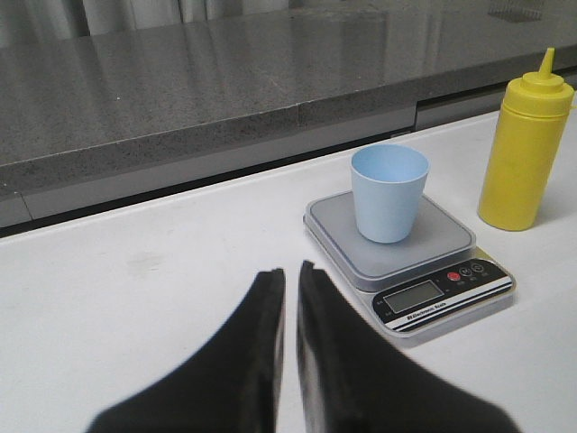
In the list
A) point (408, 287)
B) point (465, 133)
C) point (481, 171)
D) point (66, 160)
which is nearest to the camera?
point (408, 287)

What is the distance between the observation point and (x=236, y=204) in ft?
1.955

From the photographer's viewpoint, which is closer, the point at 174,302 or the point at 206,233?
the point at 174,302

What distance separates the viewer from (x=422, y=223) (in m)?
0.482

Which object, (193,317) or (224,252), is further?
(224,252)

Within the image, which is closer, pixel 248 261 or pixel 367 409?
pixel 367 409

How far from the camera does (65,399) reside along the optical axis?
1.217ft

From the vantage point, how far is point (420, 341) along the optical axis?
398 millimetres

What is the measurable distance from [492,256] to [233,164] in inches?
14.27

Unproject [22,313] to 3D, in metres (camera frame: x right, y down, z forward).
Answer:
(-0.271, 0.119, 0.453)

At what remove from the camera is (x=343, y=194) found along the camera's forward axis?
0.536 m

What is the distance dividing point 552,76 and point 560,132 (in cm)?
5.8

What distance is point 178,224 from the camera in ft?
1.858

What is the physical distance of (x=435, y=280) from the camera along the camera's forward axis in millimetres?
431

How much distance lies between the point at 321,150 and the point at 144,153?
10.77 inches

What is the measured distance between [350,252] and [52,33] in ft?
3.159

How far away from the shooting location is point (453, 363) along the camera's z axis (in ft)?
1.243

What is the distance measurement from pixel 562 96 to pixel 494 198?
127mm

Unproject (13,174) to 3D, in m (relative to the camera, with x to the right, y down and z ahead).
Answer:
(-0.326, -0.026, 0.527)

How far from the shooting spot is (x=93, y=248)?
0.534 metres

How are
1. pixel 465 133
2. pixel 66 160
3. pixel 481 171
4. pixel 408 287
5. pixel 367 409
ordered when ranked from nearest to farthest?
pixel 367 409 < pixel 408 287 < pixel 66 160 < pixel 481 171 < pixel 465 133

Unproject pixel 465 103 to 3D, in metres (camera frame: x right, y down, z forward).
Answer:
(0.306, -0.162, 0.771)

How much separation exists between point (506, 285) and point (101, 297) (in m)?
0.406
